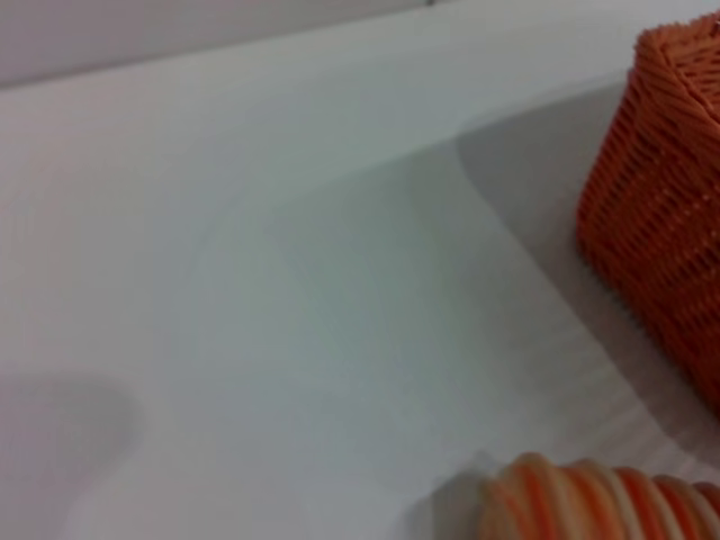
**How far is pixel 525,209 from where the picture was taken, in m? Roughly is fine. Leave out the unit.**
0.38

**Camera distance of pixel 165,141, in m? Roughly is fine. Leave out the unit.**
0.36

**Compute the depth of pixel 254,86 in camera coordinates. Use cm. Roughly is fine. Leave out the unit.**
39

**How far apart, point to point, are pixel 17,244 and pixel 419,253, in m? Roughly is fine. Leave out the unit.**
0.19

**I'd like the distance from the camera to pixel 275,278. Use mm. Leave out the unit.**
328

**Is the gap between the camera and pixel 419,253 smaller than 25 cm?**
nope

